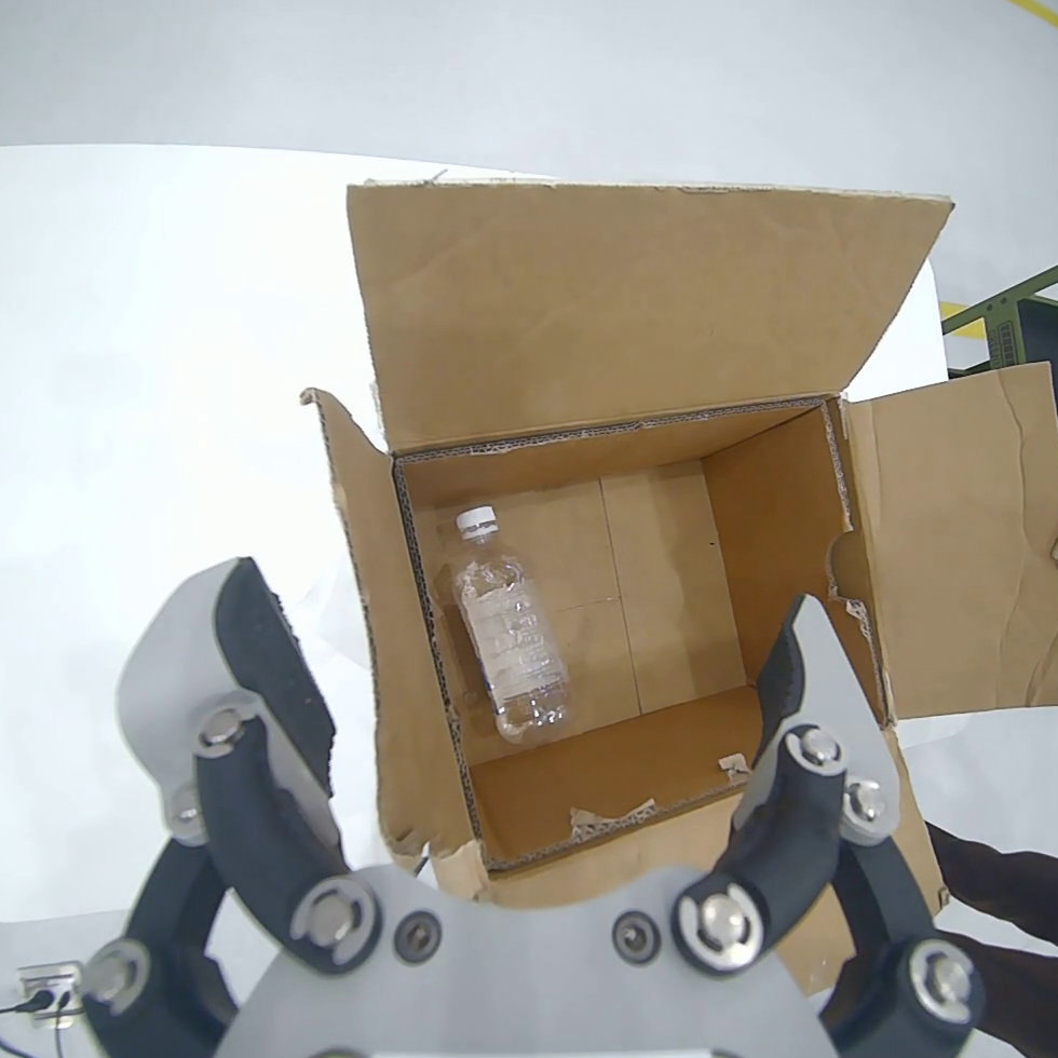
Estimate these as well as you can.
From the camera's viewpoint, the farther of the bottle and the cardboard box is the bottle.
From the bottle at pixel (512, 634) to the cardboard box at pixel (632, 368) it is 8.4 inches.
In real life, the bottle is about 7.3 inches long.
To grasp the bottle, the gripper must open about 2.4 inches.
